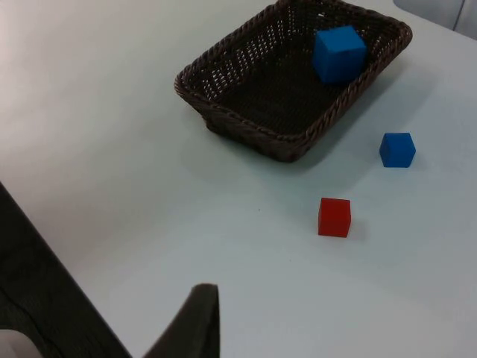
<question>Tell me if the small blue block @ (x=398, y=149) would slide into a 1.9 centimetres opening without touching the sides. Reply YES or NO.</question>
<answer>NO.</answer>
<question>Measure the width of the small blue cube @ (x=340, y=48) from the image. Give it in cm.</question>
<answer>Somewhere near 7.4 centimetres.</answer>
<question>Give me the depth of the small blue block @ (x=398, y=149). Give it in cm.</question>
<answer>51.3 centimetres from the camera.</answer>
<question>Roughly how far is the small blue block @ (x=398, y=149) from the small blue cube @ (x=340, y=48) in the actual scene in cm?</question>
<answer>15.7 centimetres or so.</answer>
